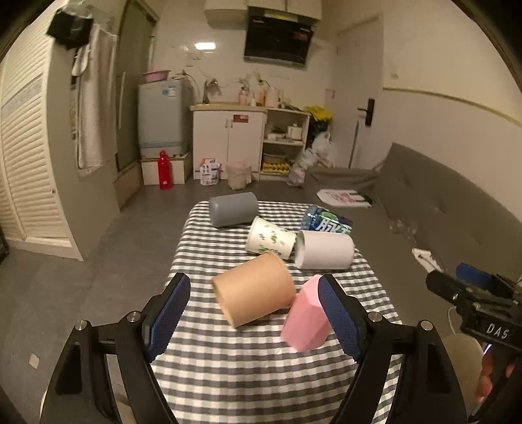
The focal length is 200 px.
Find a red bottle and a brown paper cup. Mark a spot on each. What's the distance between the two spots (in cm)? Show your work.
Red bottle: at (163, 164), depth ≈ 171.2 cm
Brown paper cup: at (258, 287), depth ≈ 22.6 cm
Difference in the image plane ≈ 106.3 cm
Depth difference = 171.2 - 22.6 = 148.6 cm
Total distance = √(difference in the image plane² + depth difference²) = √(106.3² + 148.6²) = 182.7 cm
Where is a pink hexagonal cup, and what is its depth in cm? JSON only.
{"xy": [307, 327], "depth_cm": 19.9}
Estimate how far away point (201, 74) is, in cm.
177.6
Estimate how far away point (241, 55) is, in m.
1.696
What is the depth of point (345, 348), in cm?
6.8
